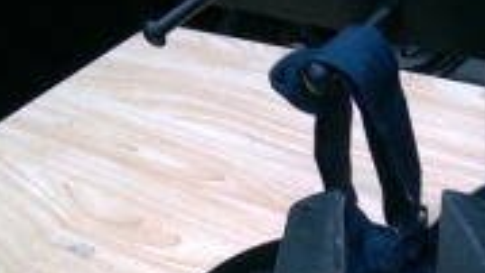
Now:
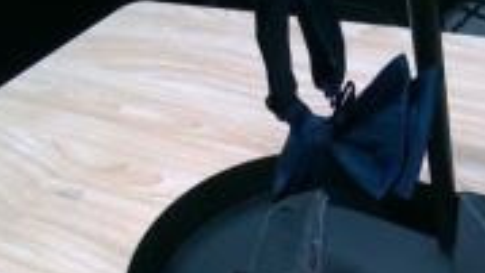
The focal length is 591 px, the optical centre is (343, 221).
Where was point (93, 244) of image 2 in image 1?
out of view
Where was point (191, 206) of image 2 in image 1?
out of view
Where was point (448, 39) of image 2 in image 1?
out of view
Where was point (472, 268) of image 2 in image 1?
on the gripper
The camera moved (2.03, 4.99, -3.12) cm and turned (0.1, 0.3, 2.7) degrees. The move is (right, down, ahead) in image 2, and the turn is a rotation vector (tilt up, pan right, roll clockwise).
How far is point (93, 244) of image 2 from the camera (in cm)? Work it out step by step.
Match in image 1: out of view, so can't triangulate
Depth ≈ 39.0 cm
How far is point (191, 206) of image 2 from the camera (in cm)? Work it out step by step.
Match in image 1: out of view, so can't triangulate
Depth ≈ 36.0 cm
